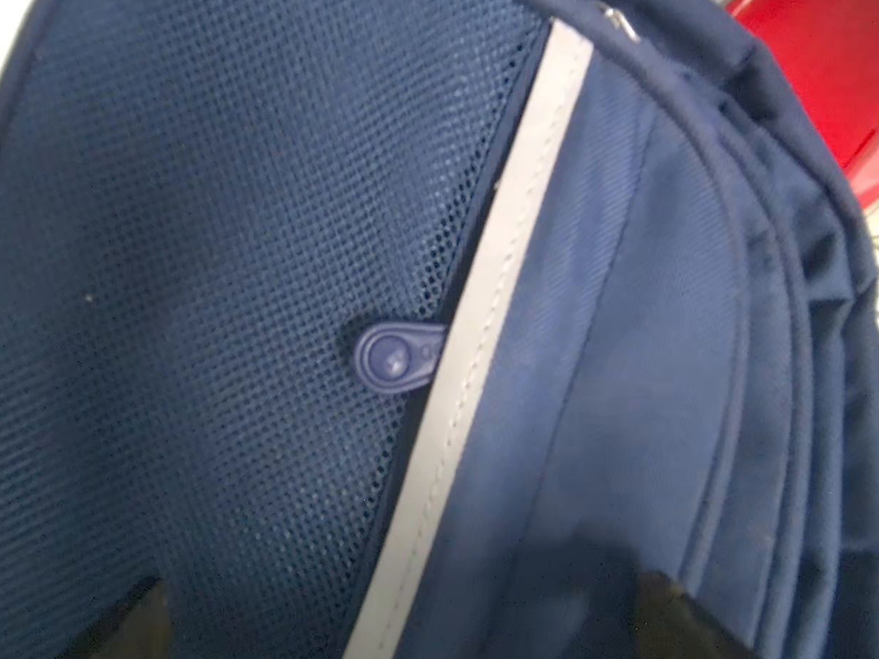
Q: How far to the side of the end effector does the bag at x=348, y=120 lie? Tell me briefly.
A: Looks like 9 mm left.
Q: fingertips to the bag, forward component along the tool axis only? Tell me briefly.
A: Roughly 41 mm ahead of the tips.
Q: Vertical offset of the bag w.r.t. gripper axis, tool frame. Answer in a sentence.
A: It's 79 mm up.
